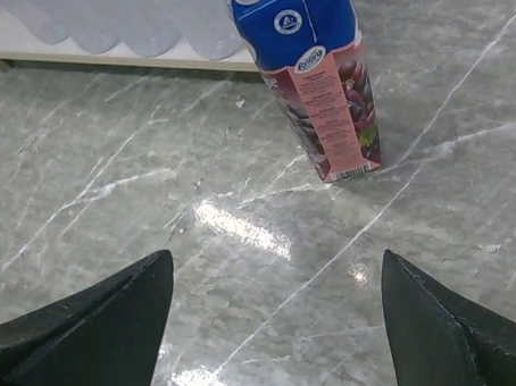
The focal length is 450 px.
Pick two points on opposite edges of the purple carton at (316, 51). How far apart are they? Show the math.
Actual size ≈ 6.8 cm
Edges: (260, 72), (361, 35)
Size in the image = √((361 − 260)² + (72 − 35)²) = 108 px
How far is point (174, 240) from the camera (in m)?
0.482
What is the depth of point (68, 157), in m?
0.570
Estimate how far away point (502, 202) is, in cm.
39.5
